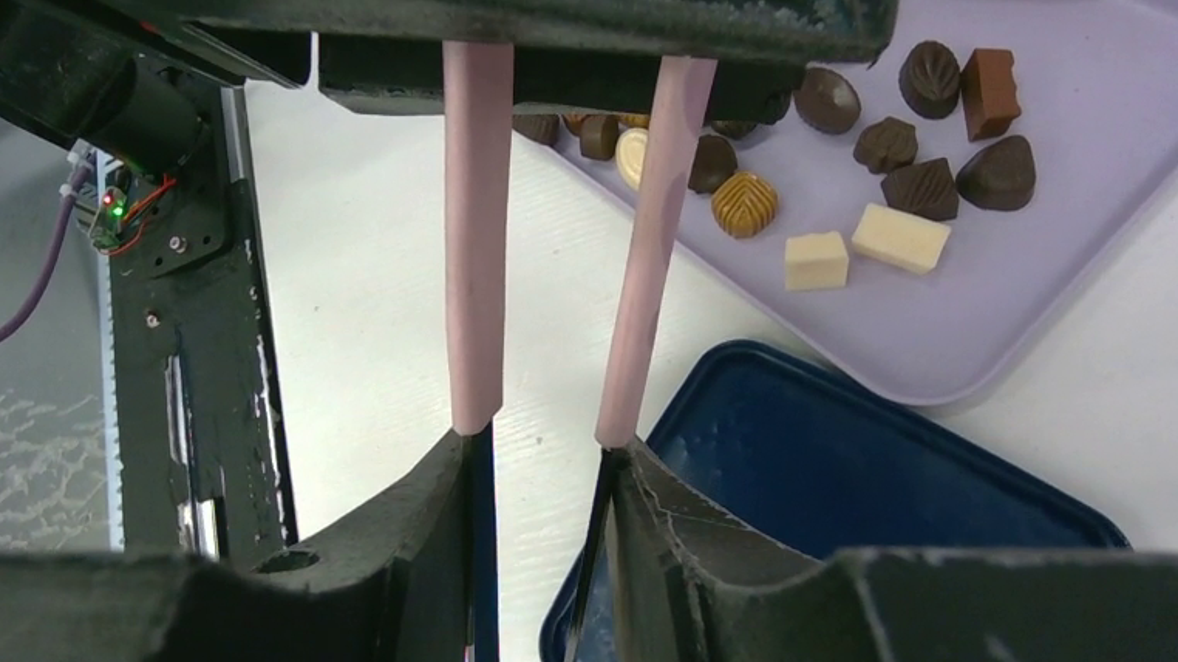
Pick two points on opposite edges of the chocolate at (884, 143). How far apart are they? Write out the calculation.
Real span ≈ 2.3 cm
Edges: (876, 123), (895, 169)
Apparent span = √((895 − 876)² + (169 − 123)²) = 50 px
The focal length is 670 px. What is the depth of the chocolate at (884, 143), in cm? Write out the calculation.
Depth = focal length × real span ÷ apparent span = 670 × 2.3 ÷ 50 = 30.8 cm
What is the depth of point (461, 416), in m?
0.12
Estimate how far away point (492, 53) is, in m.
0.09
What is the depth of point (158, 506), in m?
0.41
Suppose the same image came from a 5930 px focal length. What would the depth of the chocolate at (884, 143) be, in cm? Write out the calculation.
Depth = focal length × real span ÷ apparent span = 5930 × 2.3 ÷ 50 = 272.8 cm
